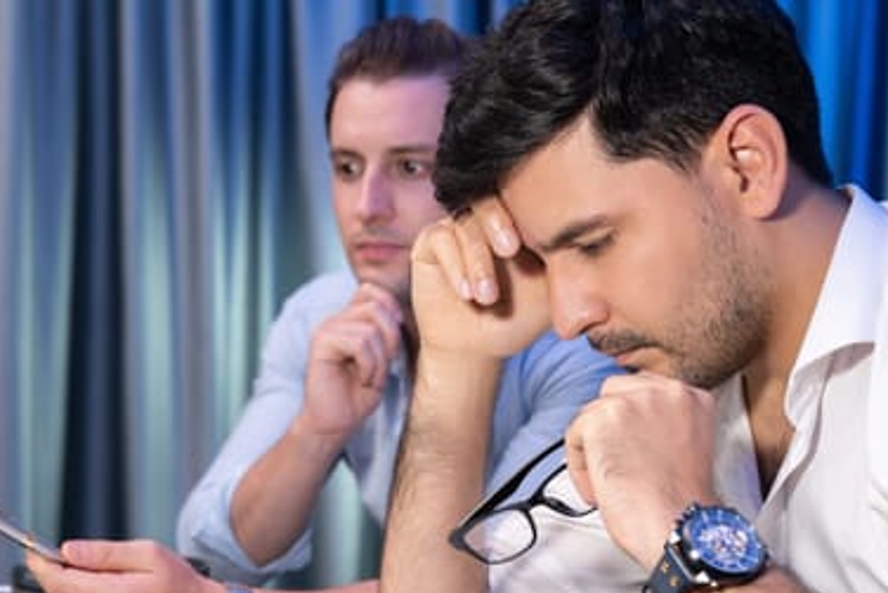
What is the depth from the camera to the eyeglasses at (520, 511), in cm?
128.2
